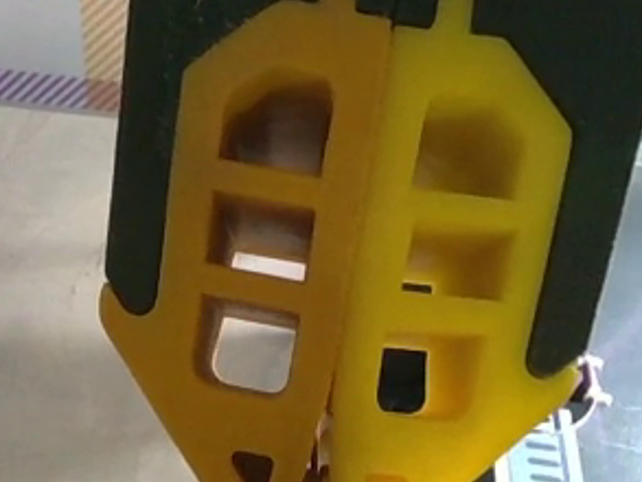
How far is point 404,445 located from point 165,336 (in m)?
0.028

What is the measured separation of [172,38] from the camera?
85 mm

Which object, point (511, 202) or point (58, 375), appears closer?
point (511, 202)

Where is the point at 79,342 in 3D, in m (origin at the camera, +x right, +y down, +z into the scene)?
(-0.151, 0.064, 0.532)

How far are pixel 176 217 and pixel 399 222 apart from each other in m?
0.023

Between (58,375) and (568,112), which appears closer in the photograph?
(568,112)

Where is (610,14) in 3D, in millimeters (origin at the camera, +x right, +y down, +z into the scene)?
(28, -22, 84)

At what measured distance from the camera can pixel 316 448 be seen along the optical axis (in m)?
0.095

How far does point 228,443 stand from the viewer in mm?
92

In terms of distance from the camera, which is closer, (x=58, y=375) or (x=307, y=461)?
(x=307, y=461)

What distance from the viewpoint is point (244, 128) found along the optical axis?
91mm

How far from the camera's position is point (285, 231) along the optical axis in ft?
0.303

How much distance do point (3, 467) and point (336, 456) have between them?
1.371ft

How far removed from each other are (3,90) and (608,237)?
817 millimetres

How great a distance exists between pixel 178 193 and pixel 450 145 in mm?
29

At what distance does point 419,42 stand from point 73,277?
1.724 feet

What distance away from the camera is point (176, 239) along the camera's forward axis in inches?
3.44

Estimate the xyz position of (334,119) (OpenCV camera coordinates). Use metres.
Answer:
(0.001, -0.012, 0.085)

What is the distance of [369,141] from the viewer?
0.280ft

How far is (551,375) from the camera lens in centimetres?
9.1

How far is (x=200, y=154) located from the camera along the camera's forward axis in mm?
86
